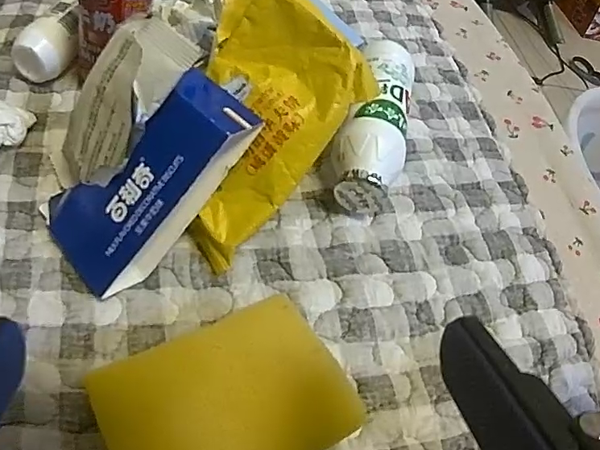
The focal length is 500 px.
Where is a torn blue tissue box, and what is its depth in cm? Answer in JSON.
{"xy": [155, 191], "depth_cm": 20.0}
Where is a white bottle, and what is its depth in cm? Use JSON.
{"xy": [377, 126], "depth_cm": 23.1}
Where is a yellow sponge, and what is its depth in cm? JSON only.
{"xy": [223, 418], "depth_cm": 14.8}
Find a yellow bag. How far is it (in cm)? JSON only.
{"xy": [291, 87], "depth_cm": 21.1}
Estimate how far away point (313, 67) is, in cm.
21.0
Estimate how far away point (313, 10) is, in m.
0.210
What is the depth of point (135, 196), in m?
0.202
